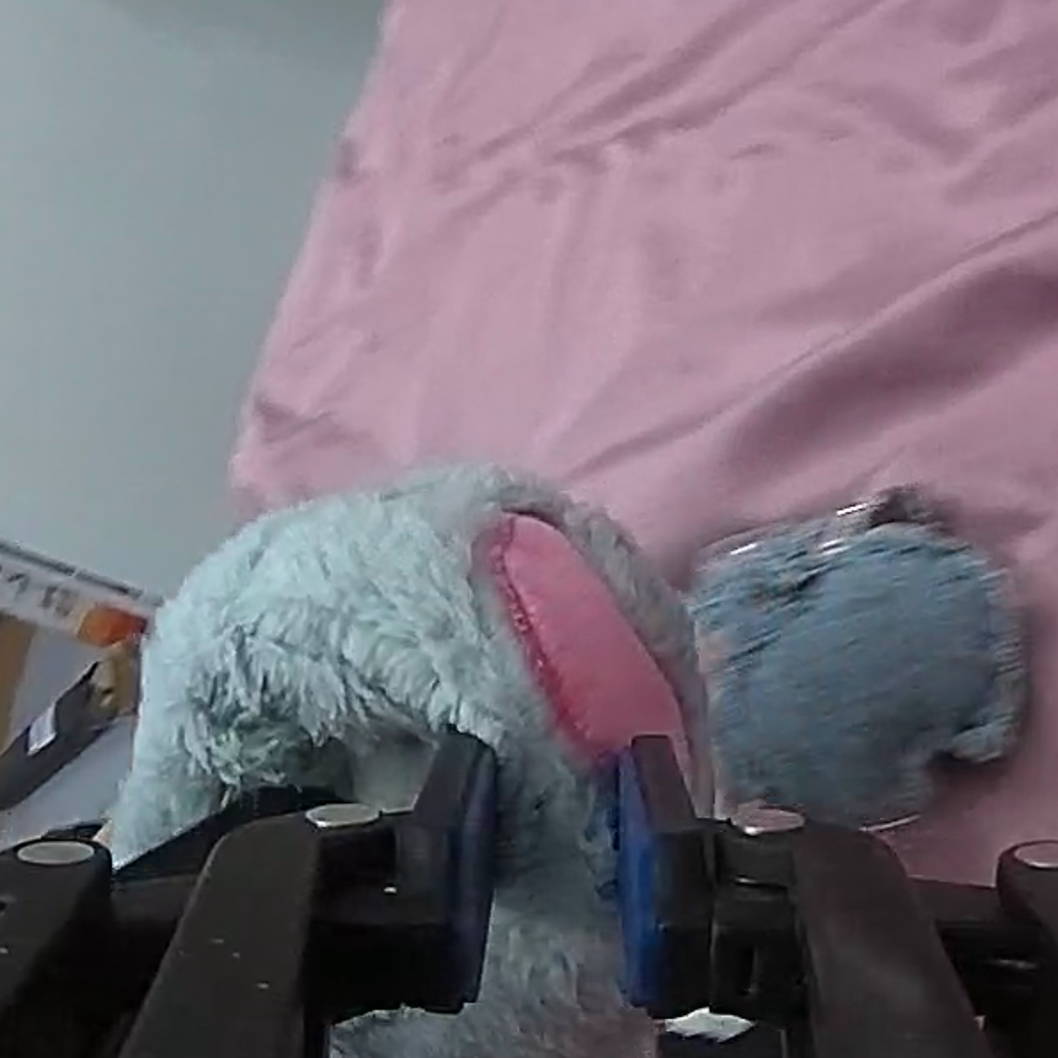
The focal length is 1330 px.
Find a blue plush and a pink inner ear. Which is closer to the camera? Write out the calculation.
Blue plush: at (865, 660), depth ≈ 23.7 cm
Pink inner ear: at (598, 676), depth ≈ 13.4 cm
Compare the depths: 13.4 < 23.7
Answer: pink inner ear
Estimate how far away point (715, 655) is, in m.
0.254
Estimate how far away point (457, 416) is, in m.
0.493
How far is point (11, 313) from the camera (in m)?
1.444
